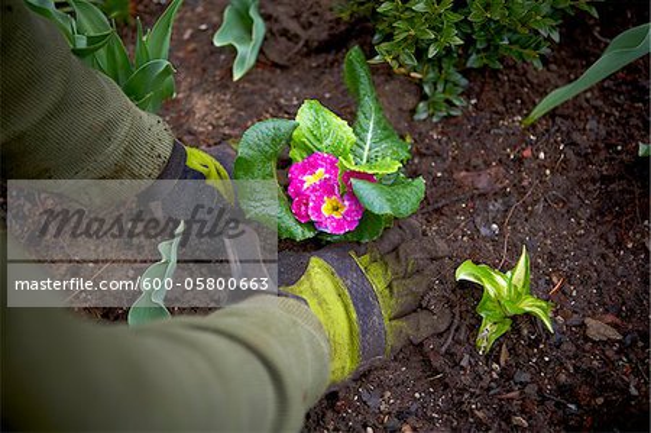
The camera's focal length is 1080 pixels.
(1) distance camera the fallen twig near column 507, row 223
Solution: around 48.5 inches
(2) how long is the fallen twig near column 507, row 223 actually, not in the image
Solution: around 4.2 inches
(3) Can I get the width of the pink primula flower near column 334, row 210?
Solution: around 1.8 inches
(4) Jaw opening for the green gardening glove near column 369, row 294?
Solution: around 4.4 inches
